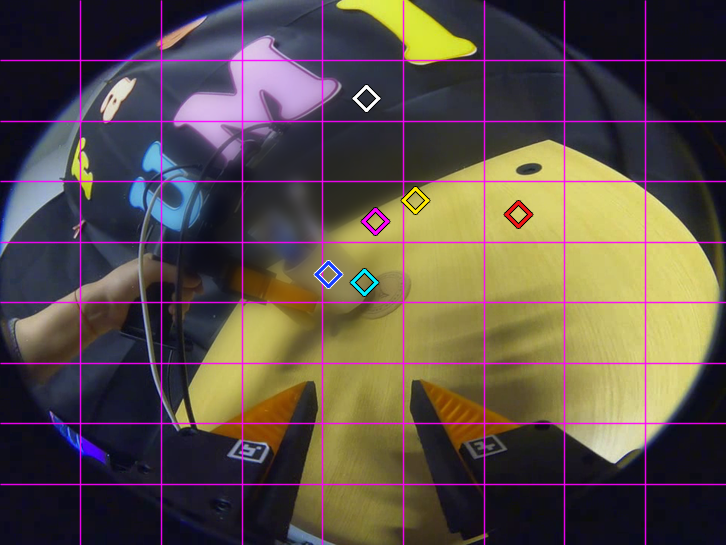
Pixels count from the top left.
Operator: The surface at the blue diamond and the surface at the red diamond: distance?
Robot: around 27.7 centimetres
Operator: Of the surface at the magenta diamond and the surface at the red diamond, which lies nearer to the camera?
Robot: the surface at the red diamond
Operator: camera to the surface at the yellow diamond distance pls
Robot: around 51.4 centimetres
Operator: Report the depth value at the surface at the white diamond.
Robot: around 38.0 centimetres
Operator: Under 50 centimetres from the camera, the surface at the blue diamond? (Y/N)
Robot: Y
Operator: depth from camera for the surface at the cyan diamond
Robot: around 32.2 centimetres
